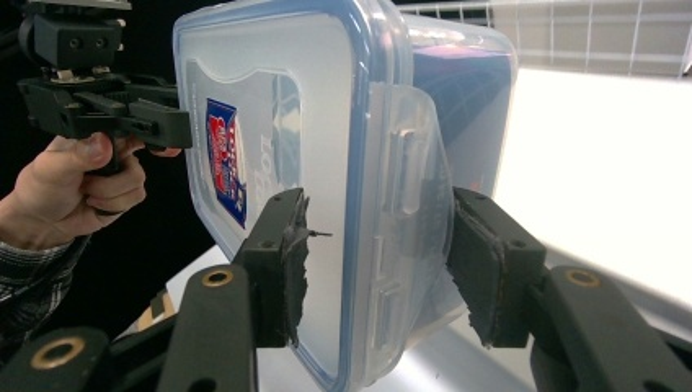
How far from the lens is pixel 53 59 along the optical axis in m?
0.234

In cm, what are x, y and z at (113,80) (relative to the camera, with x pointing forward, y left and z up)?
(25.8, 17.0, 8.4)

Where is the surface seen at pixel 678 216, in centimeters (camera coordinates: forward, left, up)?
(35.7, -33.7, -2.1)

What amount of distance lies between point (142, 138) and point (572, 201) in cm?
43.9

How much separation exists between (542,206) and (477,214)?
391mm

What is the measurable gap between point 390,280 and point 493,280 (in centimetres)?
2.7

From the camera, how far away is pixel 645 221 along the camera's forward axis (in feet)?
1.196

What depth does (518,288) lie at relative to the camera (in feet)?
0.236

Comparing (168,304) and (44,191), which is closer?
(44,191)

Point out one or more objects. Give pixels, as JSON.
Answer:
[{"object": "container", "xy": [270, 147]}]

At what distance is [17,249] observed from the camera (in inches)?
12.04

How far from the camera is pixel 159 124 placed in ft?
0.711

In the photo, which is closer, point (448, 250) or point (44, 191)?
point (448, 250)

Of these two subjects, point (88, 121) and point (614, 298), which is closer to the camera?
point (614, 298)

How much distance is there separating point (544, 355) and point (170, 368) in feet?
0.214

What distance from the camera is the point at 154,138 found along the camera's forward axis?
0.725 ft

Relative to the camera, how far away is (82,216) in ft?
0.986

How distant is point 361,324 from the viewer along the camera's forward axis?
91 millimetres
